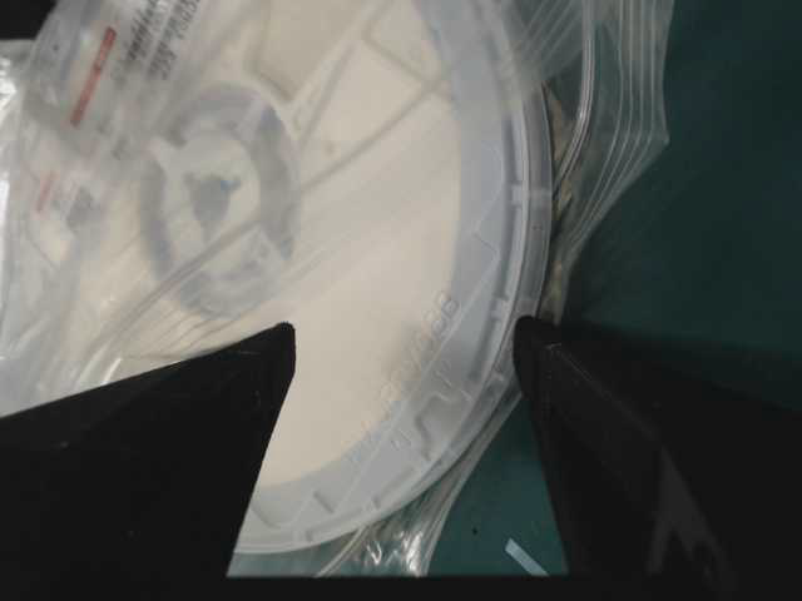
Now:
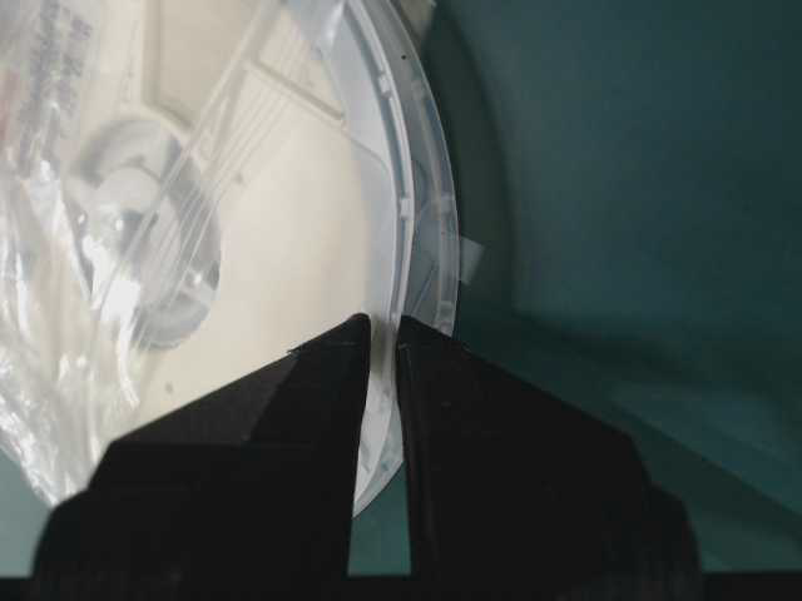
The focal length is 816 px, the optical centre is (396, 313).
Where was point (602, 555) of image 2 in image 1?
on the gripper
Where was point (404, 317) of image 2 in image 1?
moved
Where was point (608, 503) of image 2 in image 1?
on the gripper
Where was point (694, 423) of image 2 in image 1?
out of view
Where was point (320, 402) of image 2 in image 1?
on the gripper
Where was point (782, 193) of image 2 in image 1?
out of view
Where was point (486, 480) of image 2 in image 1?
on the gripper
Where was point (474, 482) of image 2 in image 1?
on the gripper
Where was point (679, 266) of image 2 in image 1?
out of view
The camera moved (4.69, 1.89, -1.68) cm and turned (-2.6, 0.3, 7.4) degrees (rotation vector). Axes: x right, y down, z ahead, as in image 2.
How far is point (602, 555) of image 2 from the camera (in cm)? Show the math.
In image 1: it moves with the camera, so can't triangulate
Estimated depth ≈ 7.4 cm
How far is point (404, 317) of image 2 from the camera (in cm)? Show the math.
In image 1: it moved, so can't triangulate
Estimated depth ≈ 15.2 cm
